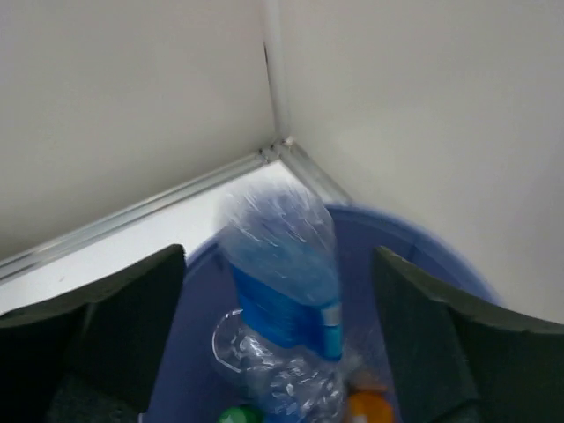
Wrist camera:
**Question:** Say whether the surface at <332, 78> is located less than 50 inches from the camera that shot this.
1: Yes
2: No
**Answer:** 1

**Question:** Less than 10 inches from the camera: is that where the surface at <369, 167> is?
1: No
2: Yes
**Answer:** 1

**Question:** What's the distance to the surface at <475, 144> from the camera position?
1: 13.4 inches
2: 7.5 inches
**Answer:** 1

